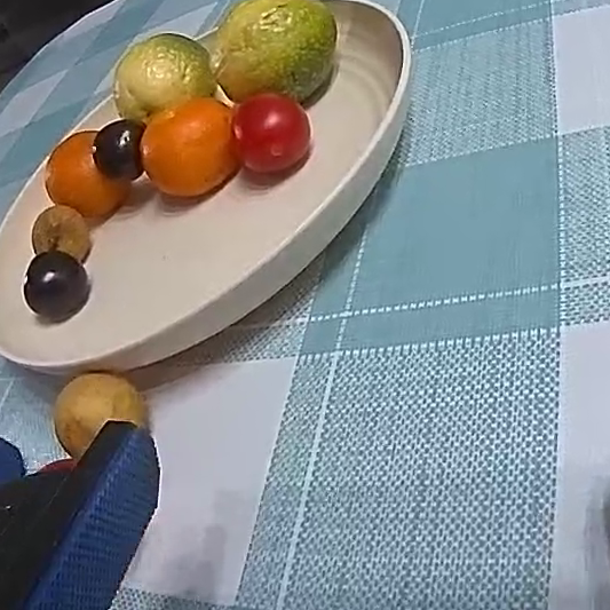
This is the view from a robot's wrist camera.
[request] Tell me how far into the scene the red tomato at column 267, row 127 sits, measured from the camera. (Unit: cm) No need to be exact. Answer in a sentence.
[reply] The distance between the lens and the red tomato at column 267, row 127 is 24 centimeters.
[request] Am I right that the red tomato at column 267, row 127 is wider than 1.6 centimeters? (yes/no)
[reply] Yes.
[request] Which one is more distant from the lens: the brown-yellow round fruit at column 88, row 401 or the cream plate at column 177, row 271? Answer in a sentence.
[reply] Of the pair the brown-yellow round fruit at column 88, row 401 and the cream plate at column 177, row 271, the one farther out is the cream plate.
